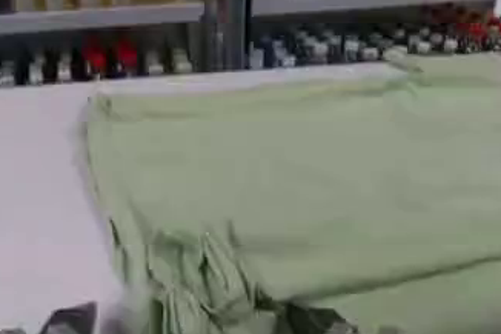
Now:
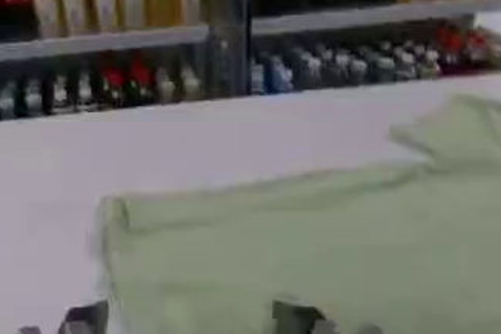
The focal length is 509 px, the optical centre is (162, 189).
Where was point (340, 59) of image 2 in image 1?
[349, 45]
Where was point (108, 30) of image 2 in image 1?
[90, 4]
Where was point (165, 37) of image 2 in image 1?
[155, 14]
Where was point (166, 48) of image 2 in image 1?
[157, 28]
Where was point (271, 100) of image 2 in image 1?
[273, 76]
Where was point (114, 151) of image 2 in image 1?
[62, 134]
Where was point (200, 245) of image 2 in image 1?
[162, 274]
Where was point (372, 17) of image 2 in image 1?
out of view
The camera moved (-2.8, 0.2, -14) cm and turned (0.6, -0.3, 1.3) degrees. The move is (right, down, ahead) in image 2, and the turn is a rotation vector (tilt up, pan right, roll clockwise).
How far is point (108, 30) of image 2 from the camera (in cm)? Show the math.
Match in image 1: (90, 4)
Lens distortion: small
With the camera's turn undone = (90, 4) rotated by (-0.6, 0.3, -1.3) degrees = (89, 12)
Shift in x = 89 - 108 = -19 px
Pixels from centre = 89 - 162 = -73 px
Depth = (focal length * move right - pixels from centre * move ahead) / shift = (509 * (-2.8) - (-73) * (-14)) / (-19) = (-1425.2 - 1022) / (-19) = -2447.2 / (-19) = 128.8 cm
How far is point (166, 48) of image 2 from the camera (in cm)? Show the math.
Match in image 1: (157, 28)
Lens distortion: small
With the camera's turn undone = (157, 28) rotated by (-0.6, 0.3, -1.3) degrees = (156, 34)
Shift in y = 34 - 48 = -14 px
Pixels from centre = 34 - 189 = -155 px
Depth = (focal length * move down - pixels from centre * move ahead) / shift = (509 * 0.2 - (-155) * (-14)) / (-14) = (101.8 - 2170) / (-14) = -2068.2 / (-14) = 147.7 cm
